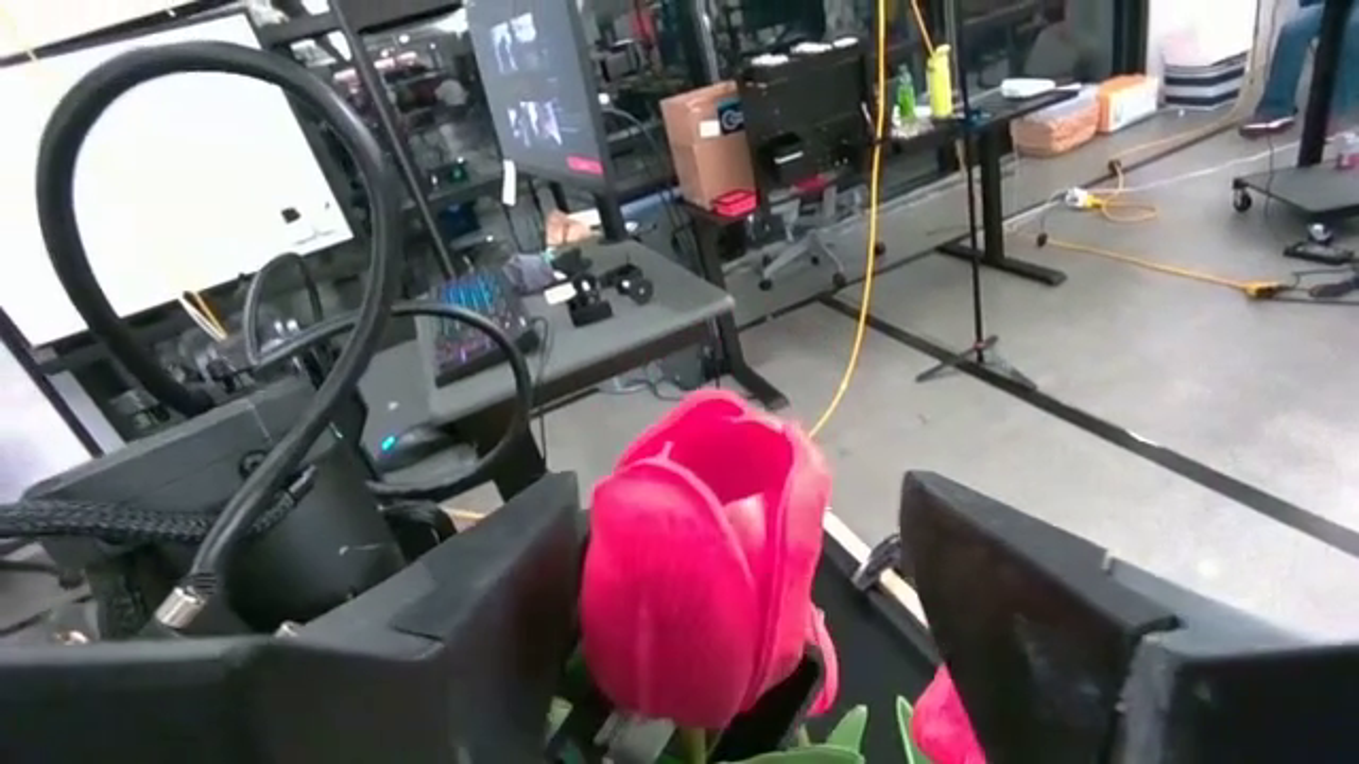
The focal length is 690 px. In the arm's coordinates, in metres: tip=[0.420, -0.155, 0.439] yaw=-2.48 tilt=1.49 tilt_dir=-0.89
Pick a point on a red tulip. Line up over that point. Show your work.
Red tulip: pixel (701, 563)
Where the gripper would land: (802, 681)
Offset right in the picture ≈ -0.007 m
Offset up in the picture ≈ -0.026 m (as if seen from straight overhead; perspective puts the point's pixel above the landing spot)
Picture right, in the arm's axes = (cos(yaw), sin(yaw)) = (cos(-2.48), sin(-2.48)) = (-0.789, -0.614)
Picture up, in the arm's axes = (-sin(yaw), cos(yaw)) = (0.614, -0.789)
Move = offset right × picture right + offset up × picture up = -0.007 × (-0.789, -0.614) + (-0.026) × (0.614, -0.789) = (-0.010, 0.025) m
Goal = tip + move = (0.420, -0.155) + (-0.010, 0.025) = (0.410, -0.130) m
Length of the move = √((-0.010)² + 0.025²) = 0.027 m
Already lined up (within 0.02 m)? 0.027 ≥ 0.02, so no
